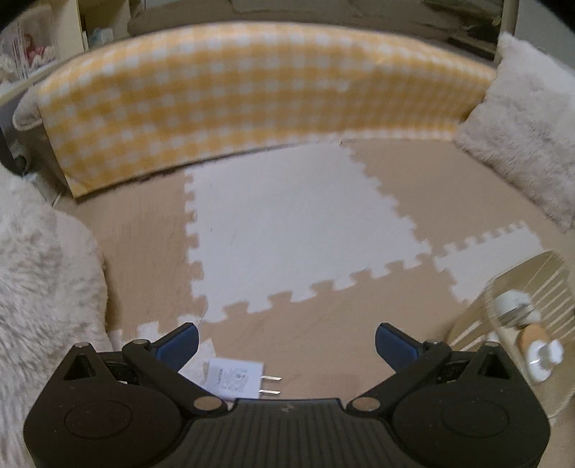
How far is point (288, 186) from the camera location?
0.384m

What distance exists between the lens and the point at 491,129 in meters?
0.409

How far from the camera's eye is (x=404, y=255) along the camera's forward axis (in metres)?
0.309

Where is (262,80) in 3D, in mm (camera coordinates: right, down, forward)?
(-36, -267, 329)

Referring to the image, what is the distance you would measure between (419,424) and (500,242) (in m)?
0.420

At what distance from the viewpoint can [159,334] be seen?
9.65 inches

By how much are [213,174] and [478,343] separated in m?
0.414

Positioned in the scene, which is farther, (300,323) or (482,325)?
(300,323)

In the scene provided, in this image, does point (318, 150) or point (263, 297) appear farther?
point (318, 150)

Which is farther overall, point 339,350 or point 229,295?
point 229,295

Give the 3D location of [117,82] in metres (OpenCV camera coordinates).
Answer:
(-0.238, -0.252, 0.257)

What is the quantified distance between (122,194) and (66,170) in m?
0.119

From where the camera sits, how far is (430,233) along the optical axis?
33.3 cm

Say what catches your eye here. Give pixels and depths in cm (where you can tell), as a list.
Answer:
- foam mat (295, 234): 32.8 cm
- white plug adapter (235, 379): 20.2 cm
- basket (531, 288)

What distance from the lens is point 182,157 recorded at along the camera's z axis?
0.403 metres

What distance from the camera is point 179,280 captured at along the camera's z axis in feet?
0.935

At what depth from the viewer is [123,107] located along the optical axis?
0.958 feet

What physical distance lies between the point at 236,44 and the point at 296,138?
209 mm
